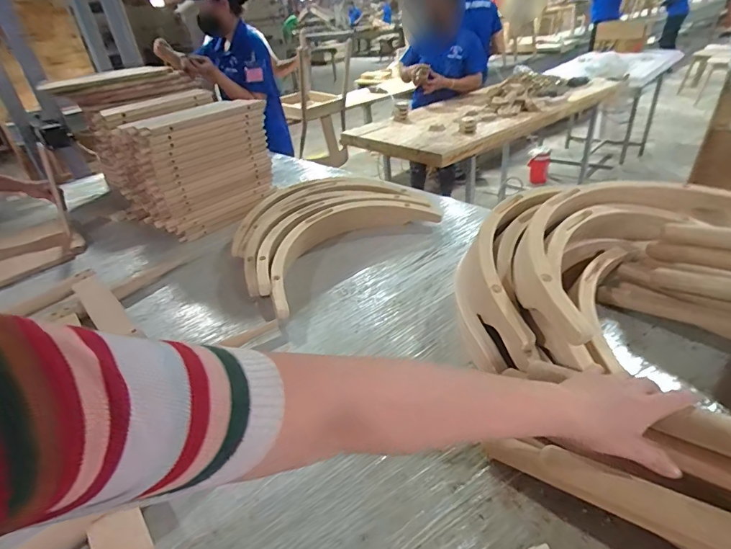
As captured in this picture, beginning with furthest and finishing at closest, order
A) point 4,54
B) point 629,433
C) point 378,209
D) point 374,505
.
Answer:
point 4,54, point 378,209, point 374,505, point 629,433

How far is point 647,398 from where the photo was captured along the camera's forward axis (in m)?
0.399

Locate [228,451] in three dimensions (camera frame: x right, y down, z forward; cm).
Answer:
(-7.6, 9.8, 23.0)

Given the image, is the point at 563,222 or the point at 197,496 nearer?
the point at 197,496

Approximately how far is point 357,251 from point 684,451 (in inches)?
29.67

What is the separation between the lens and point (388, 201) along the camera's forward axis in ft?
3.682

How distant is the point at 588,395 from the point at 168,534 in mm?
515

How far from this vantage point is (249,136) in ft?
3.874

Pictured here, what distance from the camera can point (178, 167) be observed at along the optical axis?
3.474 feet

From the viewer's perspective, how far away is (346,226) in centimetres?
110.3

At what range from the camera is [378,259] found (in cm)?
100.5

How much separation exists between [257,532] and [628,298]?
71.7 centimetres

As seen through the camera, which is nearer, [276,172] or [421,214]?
[421,214]

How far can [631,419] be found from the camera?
387 mm

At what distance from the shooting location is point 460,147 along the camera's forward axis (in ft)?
5.584

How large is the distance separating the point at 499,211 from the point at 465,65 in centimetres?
197.3

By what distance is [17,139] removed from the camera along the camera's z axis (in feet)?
5.256

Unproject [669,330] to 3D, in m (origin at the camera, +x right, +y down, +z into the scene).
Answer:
(0.521, 0.096, 0.711)

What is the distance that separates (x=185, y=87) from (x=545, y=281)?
136.9 cm

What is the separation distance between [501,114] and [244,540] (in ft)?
6.736

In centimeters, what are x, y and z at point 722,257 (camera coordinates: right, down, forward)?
(56.8, -2.7, 66.1)

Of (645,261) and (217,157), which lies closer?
(645,261)

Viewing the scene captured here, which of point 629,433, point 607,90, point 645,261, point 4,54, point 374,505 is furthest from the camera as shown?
point 607,90
